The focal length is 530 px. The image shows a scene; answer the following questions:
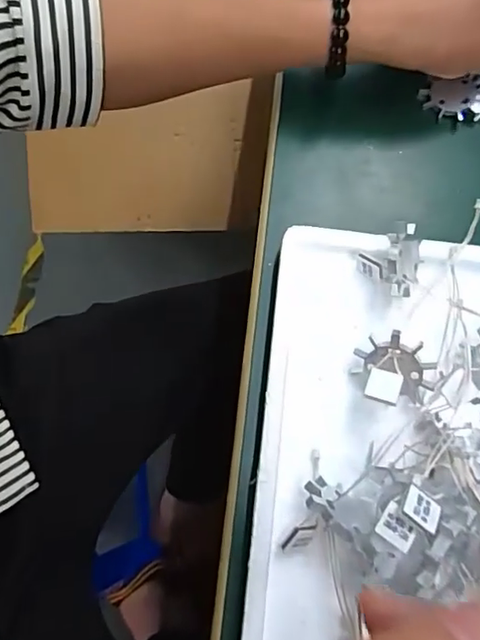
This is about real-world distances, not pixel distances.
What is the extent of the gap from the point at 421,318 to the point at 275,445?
0.106 meters

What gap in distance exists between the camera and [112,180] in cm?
61.7

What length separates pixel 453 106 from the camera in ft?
1.100

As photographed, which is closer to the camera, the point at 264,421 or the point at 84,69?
the point at 264,421

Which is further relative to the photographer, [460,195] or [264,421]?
[460,195]

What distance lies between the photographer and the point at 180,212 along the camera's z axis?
63.5 cm

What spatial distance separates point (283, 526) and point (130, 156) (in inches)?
18.59

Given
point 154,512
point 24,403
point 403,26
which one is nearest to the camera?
point 403,26

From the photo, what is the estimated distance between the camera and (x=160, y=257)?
1.080 metres

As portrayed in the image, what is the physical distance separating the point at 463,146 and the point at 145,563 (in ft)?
2.393

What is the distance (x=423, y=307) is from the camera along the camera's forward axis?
0.299 meters

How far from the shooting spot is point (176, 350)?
562 millimetres

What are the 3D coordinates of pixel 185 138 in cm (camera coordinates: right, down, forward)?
(-6.5, -21.8, 60.2)

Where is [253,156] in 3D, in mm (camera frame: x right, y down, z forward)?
(16, -198, 610)

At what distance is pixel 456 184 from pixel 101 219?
42.4 centimetres

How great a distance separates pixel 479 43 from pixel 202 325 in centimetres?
36.9

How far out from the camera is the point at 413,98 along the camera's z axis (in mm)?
345

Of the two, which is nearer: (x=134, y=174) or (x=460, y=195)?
(x=460, y=195)

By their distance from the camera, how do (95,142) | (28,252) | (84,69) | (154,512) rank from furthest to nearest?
(28,252)
(154,512)
(95,142)
(84,69)

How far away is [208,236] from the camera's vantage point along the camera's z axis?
1059 mm

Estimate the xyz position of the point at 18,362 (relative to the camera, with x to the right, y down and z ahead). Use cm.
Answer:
(-21.9, 3.7, 52.5)

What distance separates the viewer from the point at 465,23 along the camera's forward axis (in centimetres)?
27.7

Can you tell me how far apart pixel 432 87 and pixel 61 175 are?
1.441 ft
